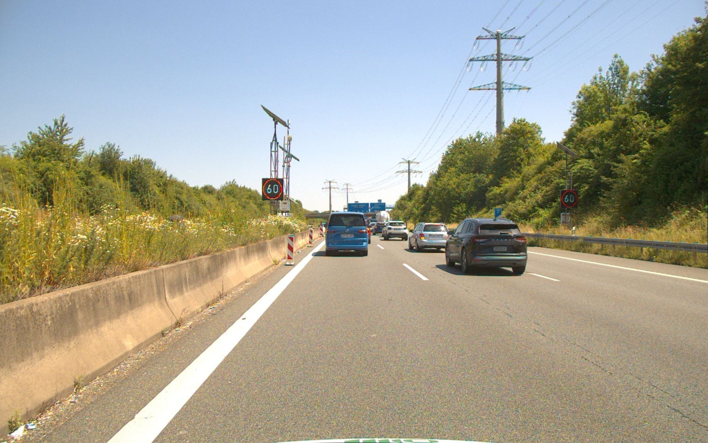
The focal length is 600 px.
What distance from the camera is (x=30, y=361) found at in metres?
4.75

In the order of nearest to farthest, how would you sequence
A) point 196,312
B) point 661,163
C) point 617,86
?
point 196,312, point 661,163, point 617,86

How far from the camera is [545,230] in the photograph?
41.1 m

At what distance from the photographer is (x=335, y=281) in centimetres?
1518

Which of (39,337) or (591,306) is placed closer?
(39,337)

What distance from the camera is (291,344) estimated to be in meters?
7.41

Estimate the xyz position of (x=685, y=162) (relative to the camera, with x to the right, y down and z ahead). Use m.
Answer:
(17.73, -2.87, 32.39)

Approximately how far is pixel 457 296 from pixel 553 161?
46.3m

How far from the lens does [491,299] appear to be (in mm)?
11879

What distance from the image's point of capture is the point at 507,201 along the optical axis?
2640 inches

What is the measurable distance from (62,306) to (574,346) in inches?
226

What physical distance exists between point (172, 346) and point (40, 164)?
56.8 meters

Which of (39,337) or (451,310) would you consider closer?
(39,337)

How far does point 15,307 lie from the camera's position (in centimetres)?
481

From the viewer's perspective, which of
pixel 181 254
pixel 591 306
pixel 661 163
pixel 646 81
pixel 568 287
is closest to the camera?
pixel 181 254

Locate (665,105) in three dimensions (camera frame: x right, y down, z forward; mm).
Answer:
(21772, -7618, 42378)

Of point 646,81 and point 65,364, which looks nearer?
point 65,364

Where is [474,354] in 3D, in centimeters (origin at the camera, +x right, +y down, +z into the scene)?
(134, 152, 696)

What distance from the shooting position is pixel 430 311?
10.2m

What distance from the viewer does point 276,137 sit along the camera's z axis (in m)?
32.2

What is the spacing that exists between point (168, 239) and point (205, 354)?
392cm

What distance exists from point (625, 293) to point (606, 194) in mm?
24895

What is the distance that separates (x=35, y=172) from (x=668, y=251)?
5315cm
